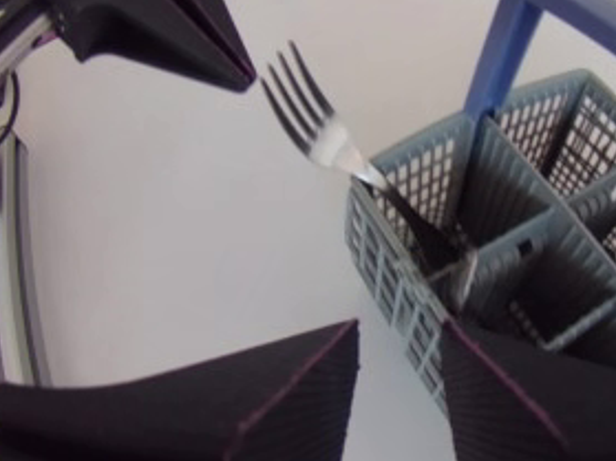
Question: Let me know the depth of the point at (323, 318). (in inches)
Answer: 12.3

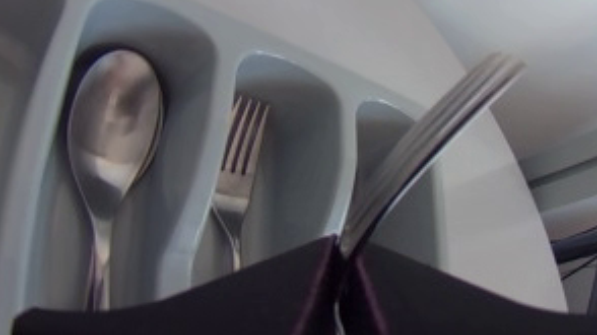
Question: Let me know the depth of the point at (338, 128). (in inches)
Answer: 8.3

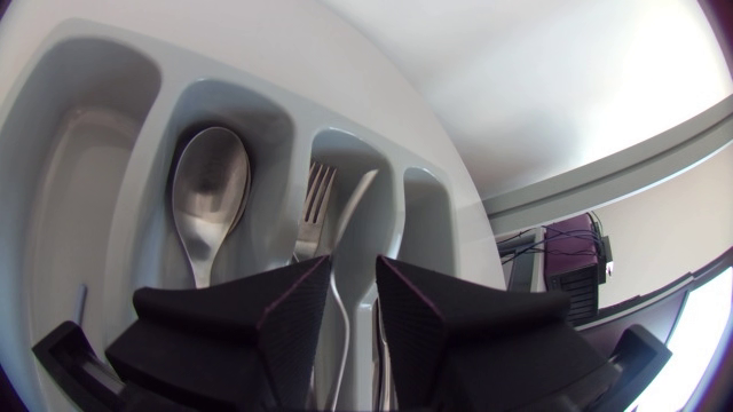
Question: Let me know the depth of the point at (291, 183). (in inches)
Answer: 4.3

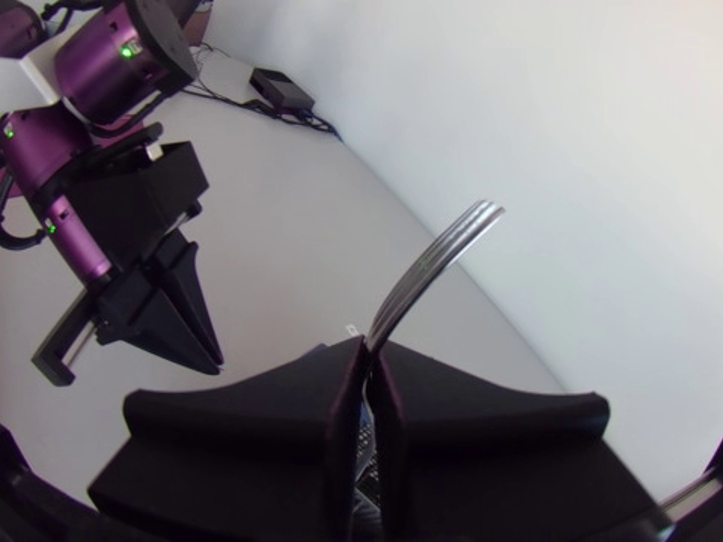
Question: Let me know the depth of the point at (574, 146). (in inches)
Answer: 21.5

